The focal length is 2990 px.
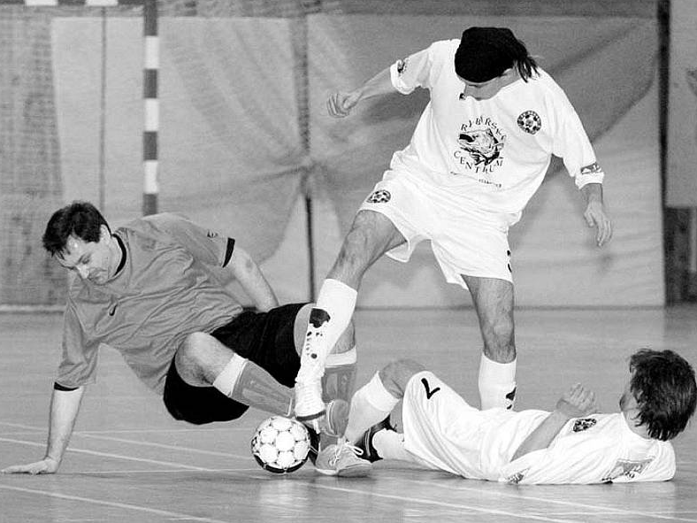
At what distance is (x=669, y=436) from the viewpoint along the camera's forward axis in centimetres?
1074

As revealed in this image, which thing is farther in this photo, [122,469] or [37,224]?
[37,224]

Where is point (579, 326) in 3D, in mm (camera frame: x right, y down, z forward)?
(2076, 579, 26844)

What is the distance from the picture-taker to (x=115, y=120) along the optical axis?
28796mm

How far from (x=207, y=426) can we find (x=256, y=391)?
8.83ft

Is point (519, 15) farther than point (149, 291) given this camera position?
Yes

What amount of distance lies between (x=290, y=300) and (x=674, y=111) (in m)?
4.76

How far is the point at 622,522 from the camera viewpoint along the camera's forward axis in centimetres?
958

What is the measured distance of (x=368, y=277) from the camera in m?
29.9

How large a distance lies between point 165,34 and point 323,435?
57.3 ft

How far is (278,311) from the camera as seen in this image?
12469 millimetres

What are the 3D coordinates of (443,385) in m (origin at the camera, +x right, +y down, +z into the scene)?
(0.37, 0.48, 11.57)

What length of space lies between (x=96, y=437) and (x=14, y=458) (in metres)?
1.42

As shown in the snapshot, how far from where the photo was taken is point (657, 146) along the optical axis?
1220 inches

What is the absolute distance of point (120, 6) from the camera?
1131 inches

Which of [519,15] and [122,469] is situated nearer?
[122,469]

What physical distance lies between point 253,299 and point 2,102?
16.2 m

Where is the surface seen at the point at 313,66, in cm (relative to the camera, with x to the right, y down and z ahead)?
(-35, -192, 2955)

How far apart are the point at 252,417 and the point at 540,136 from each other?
3181mm

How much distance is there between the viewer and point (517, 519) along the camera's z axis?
967 centimetres

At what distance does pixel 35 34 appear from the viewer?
2845 centimetres
